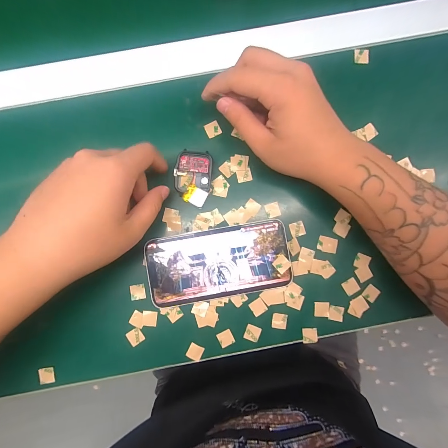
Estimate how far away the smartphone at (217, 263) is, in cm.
26.0
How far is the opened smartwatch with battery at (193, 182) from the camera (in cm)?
25.9
